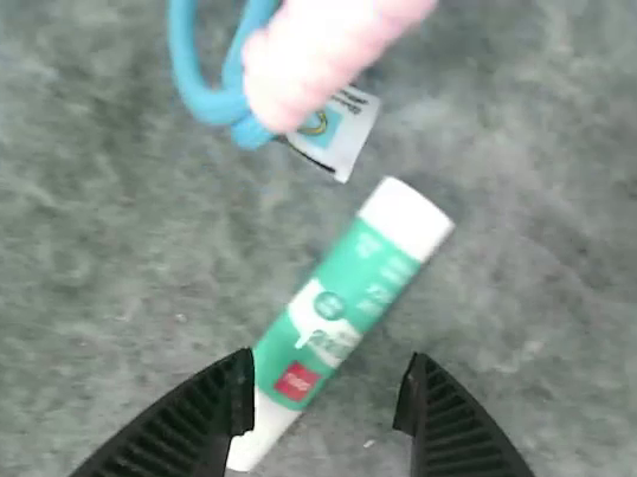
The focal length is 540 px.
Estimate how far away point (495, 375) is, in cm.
14.9
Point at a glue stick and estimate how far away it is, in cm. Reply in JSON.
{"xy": [397, 231], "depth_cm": 12.6}
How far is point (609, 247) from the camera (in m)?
0.142
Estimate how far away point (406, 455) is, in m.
0.155
